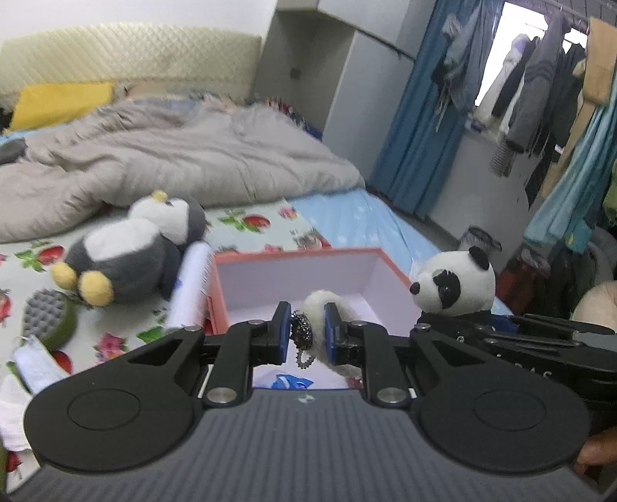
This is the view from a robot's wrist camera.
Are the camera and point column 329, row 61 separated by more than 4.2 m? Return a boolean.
false
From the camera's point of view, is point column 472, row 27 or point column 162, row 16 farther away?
point column 162, row 16
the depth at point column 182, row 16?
~1.28 m
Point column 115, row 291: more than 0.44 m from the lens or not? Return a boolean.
false
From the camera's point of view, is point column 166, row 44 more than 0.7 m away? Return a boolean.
true
